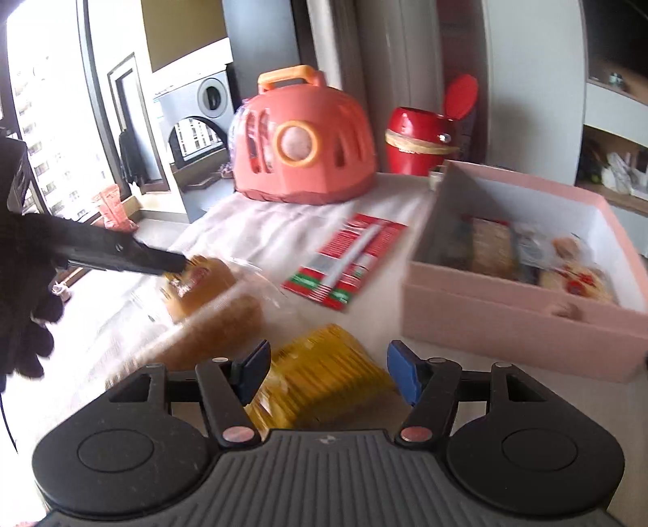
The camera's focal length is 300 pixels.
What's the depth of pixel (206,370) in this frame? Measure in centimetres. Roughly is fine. 9
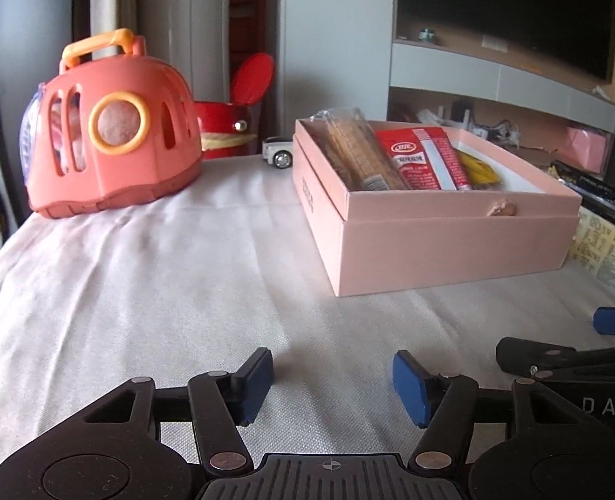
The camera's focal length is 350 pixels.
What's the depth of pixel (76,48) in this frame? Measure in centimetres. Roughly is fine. 26
